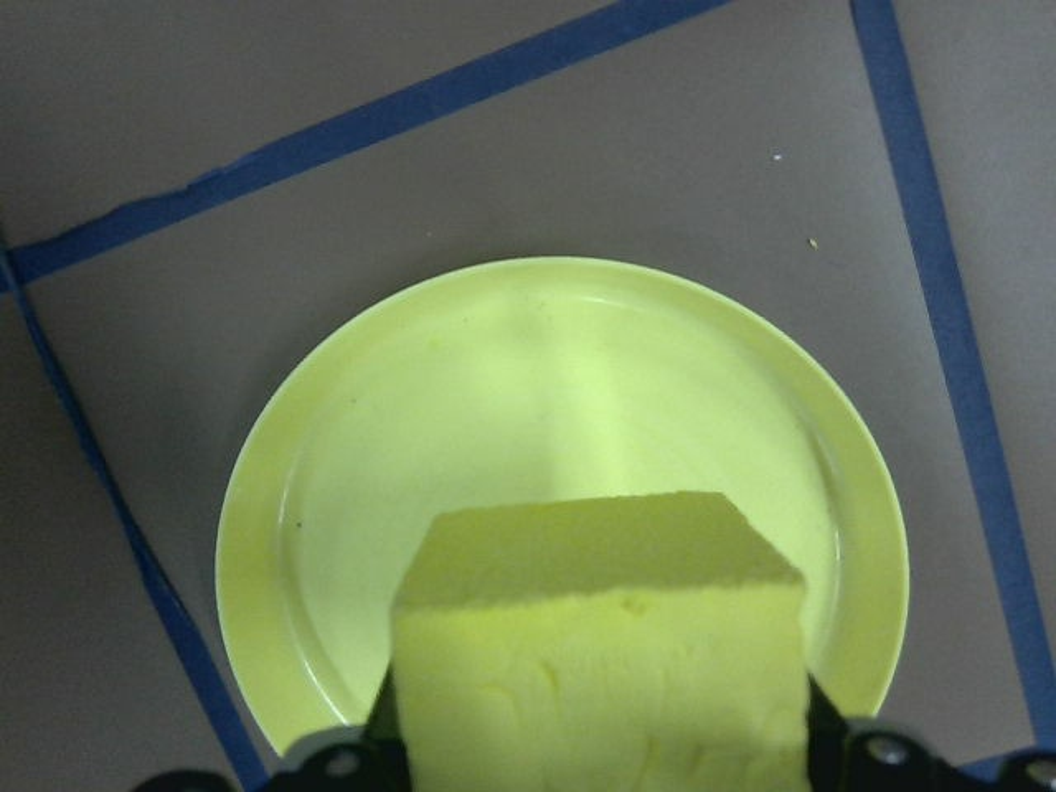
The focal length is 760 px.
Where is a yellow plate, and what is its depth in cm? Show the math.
Pixel: (518, 380)
Endpoints: (222, 517), (889, 473)
Size in the image = √((889 - 222)² + (517 - 473)²) = 668 px
True size ≈ 19.8 cm
Depth = focal length × true size / size in the image = 760 × 19.8 / 668 = 22.5 cm
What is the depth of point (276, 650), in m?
0.242
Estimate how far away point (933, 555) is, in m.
0.236
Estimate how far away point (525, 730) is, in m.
0.115
